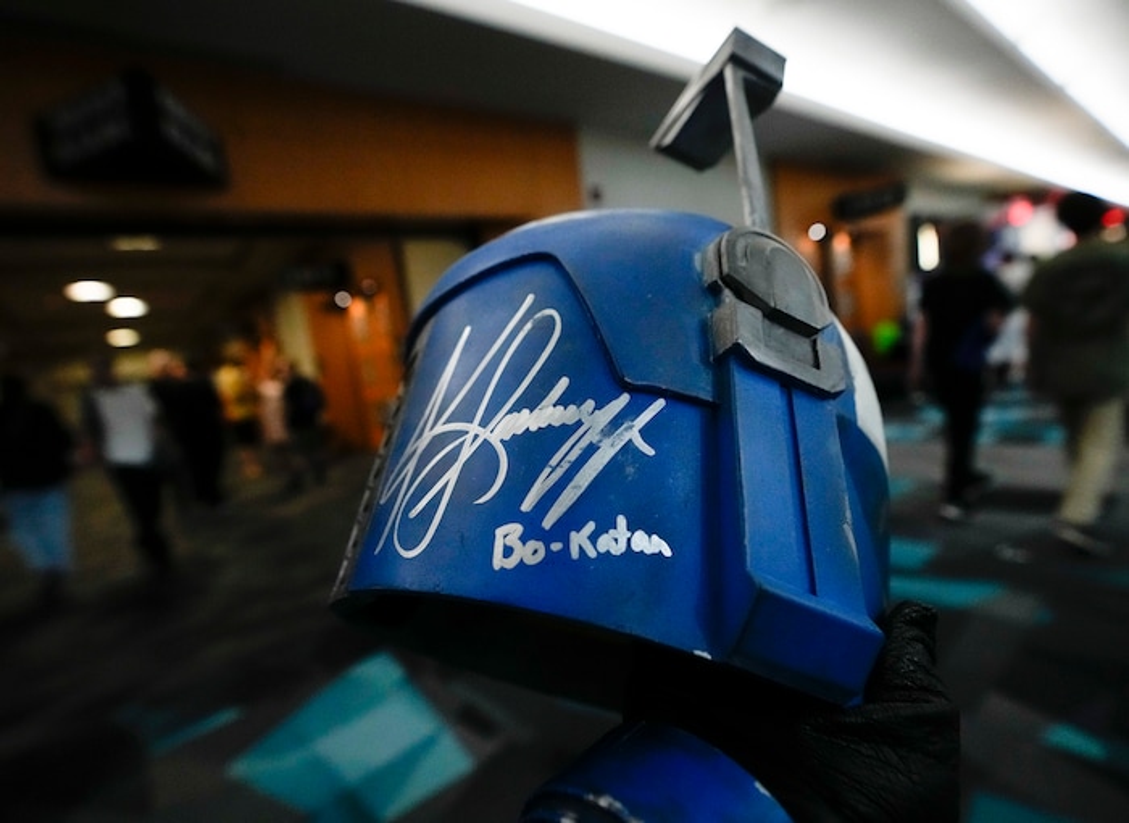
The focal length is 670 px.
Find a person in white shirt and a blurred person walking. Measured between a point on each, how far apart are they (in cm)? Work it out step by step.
Person in white shirt: pixel (129, 455), depth: about 453.6 cm
Blurred person walking: pixel (958, 354), depth: about 367.1 cm
Offset across the image: about 516.9 cm
Depth offset = 453.6 - 367.1 = 86.5 cm
Distance = sqrt(offset across the image^2 + depth offset^2) = sqrt(516.9^2 + 86.5^2) = 524.1 cm
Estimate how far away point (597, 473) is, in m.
0.851
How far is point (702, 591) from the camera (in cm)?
82.6
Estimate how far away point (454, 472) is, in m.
0.901
